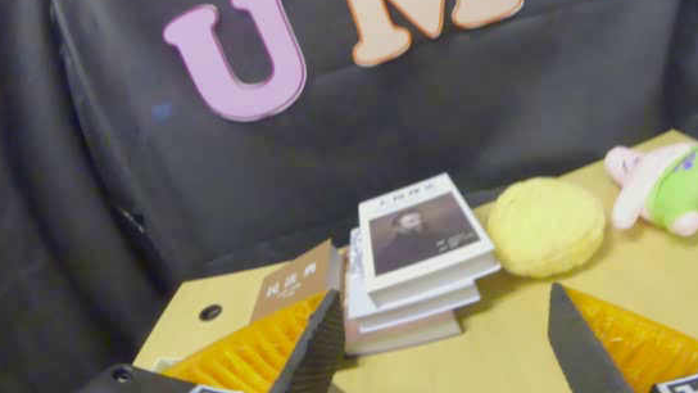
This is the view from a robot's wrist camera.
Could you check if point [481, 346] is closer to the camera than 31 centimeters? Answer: no
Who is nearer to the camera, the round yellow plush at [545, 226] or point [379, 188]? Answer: the round yellow plush at [545, 226]
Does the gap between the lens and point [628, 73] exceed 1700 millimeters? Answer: no
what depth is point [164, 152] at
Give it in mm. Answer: ~1001 millimeters
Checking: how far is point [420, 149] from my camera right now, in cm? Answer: ~94.2 centimeters
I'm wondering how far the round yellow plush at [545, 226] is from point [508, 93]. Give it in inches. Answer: ~17.7 inches
